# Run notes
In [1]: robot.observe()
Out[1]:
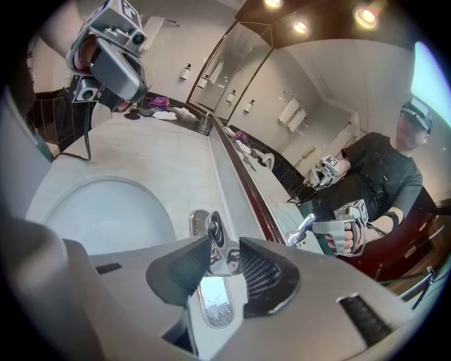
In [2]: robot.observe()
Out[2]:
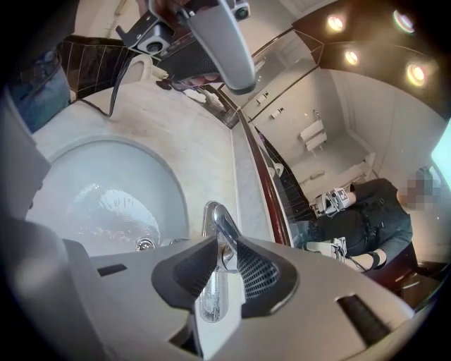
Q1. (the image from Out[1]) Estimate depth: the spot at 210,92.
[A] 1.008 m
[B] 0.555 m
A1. A

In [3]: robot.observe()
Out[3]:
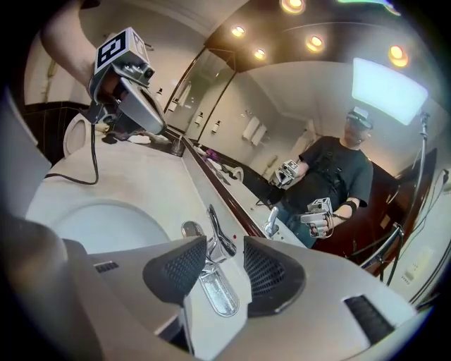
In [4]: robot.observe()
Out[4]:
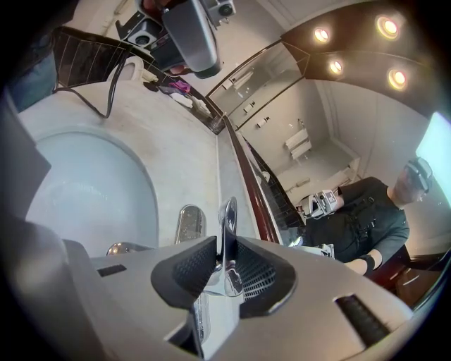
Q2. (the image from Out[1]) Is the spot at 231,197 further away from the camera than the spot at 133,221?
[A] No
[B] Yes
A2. B

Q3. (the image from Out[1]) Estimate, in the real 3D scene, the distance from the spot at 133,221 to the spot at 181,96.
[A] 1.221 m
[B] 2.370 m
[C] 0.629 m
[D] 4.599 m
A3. A

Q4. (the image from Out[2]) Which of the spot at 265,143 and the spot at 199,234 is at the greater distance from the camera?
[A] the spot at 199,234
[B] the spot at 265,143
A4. B

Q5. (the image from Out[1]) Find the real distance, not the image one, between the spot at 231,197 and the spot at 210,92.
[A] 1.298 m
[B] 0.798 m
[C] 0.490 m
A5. A

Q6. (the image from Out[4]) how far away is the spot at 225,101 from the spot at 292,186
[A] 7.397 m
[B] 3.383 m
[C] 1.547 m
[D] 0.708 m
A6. C

